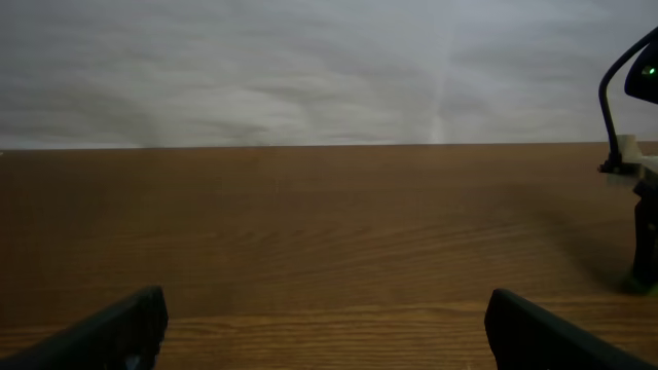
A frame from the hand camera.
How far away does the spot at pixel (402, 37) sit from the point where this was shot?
0.568 meters.

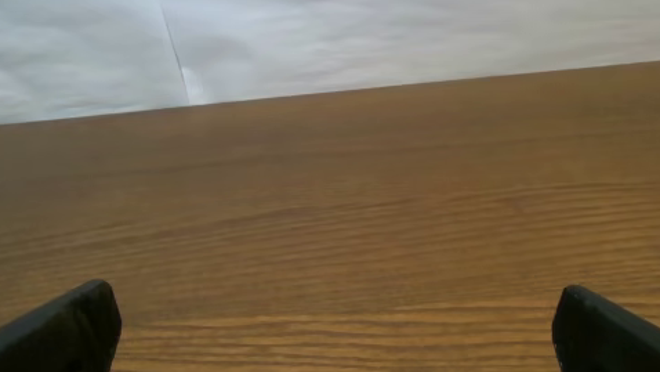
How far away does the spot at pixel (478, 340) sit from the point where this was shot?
0.285 meters.

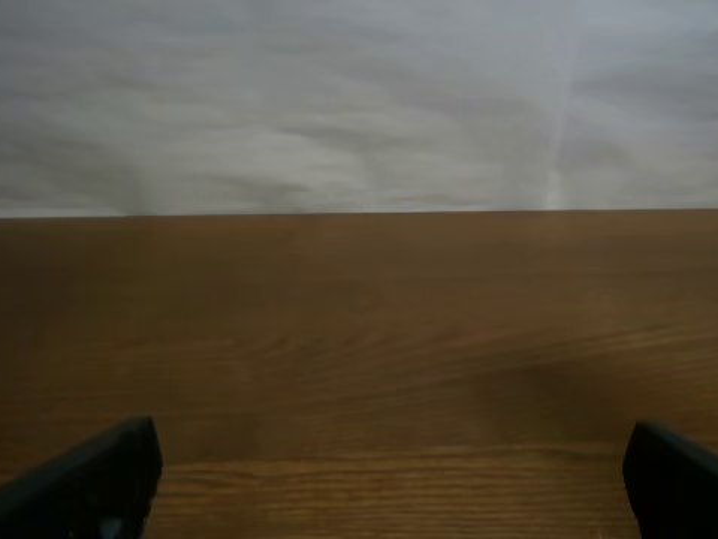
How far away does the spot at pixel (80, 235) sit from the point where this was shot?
0.608 meters.

